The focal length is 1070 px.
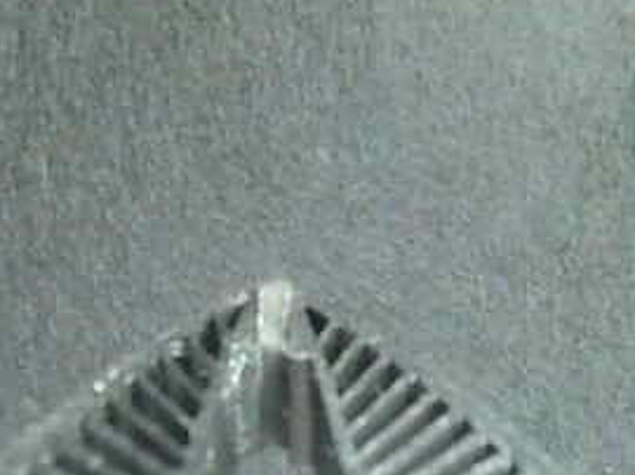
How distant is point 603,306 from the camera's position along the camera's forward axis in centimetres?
17.8

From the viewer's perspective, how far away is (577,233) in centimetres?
17.8

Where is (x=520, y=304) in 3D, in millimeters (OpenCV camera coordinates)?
(34, 11, 177)

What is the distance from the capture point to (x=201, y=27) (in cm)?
17.6

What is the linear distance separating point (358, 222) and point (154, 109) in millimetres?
38

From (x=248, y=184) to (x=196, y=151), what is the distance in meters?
0.010

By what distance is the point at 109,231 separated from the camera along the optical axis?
6.92 inches

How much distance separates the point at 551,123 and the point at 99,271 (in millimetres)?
78

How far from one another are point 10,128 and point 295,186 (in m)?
0.047

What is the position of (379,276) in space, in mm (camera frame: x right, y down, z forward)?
(10, 6, 177)

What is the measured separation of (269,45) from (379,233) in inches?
1.42

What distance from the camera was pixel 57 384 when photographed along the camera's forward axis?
17.8 cm

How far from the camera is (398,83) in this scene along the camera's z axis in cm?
17.7

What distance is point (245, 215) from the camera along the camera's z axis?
0.576ft

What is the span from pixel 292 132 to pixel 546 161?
4.3 cm

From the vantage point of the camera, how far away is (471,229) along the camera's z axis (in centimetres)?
17.7

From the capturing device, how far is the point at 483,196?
0.581 ft

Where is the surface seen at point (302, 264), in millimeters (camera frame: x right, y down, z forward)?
(-2, 4, 176)
